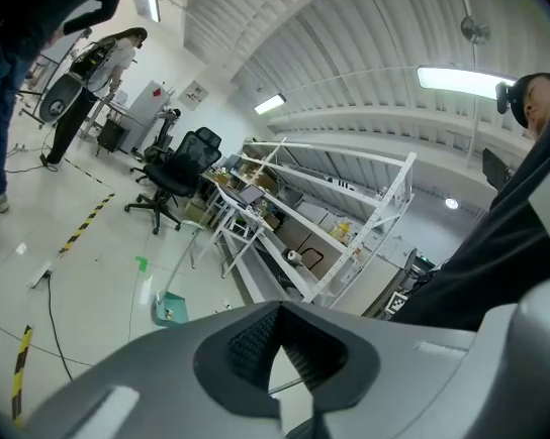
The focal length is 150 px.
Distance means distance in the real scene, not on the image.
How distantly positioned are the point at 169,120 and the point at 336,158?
2.532 metres

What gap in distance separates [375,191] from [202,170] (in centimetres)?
216.2

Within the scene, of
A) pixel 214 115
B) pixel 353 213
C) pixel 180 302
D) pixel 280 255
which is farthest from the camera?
pixel 214 115

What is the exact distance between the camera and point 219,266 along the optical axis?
1712 mm

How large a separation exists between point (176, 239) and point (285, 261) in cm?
123.8

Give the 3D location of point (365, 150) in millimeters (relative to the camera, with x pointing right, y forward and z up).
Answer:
(1433, 2135, 1118)

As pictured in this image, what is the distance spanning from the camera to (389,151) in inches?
71.25

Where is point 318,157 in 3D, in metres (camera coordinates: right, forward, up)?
(0.628, 2.086, 0.894)

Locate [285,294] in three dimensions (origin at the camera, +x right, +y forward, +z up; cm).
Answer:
(13.2, 176.7, -93.3)

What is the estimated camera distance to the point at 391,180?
1.295 metres

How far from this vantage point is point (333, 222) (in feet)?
10.509

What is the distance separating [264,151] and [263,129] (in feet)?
4.121

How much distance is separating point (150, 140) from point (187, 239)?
117.93 inches

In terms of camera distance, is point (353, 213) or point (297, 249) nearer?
point (353, 213)

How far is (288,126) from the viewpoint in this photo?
3.919m

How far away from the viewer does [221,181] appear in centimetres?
249.0

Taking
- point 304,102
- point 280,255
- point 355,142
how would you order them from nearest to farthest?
point 280,255
point 355,142
point 304,102

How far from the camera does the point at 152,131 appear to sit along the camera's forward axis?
2.744 metres

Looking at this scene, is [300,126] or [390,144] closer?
[390,144]

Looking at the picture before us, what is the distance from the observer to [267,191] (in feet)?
8.645

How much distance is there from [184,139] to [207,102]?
8.275 feet

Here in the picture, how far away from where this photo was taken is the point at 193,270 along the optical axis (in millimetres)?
1327

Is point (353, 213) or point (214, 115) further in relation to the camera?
point (214, 115)
